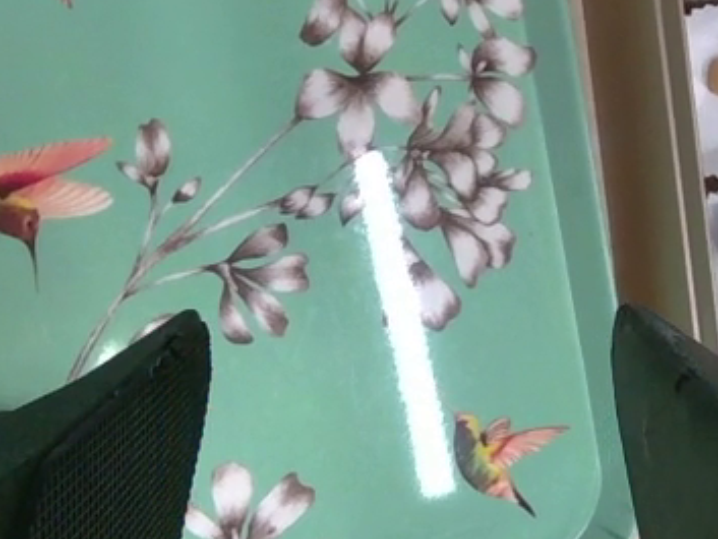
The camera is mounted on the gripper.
the point at (356, 159) distance from viewpoint - 33 centimeters
the point at (367, 106) depth (from camera) - 33 centimeters
depth to the point at (678, 236) - 33 centimeters
the point at (131, 129) compared to the point at (566, 501), nearer - The point at (131, 129)
